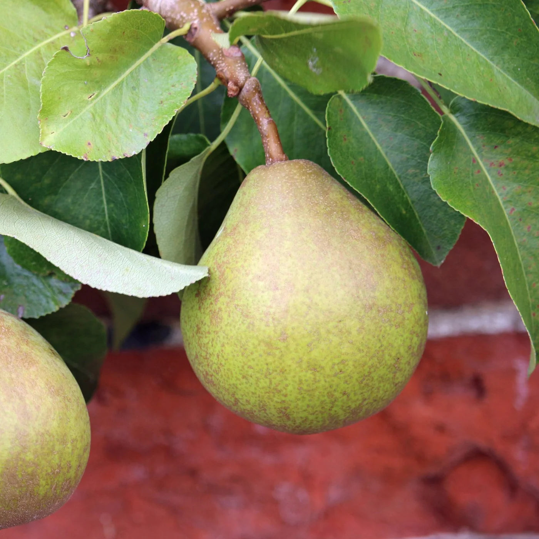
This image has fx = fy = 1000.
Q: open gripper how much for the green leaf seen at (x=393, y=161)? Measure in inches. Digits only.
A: 1.3
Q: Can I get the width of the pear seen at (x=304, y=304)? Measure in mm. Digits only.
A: 79
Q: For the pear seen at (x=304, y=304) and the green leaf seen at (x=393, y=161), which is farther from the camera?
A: green leaf
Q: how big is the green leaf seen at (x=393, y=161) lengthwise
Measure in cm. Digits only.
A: 6.0
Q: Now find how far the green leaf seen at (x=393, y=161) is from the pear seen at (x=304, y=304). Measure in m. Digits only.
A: 0.069
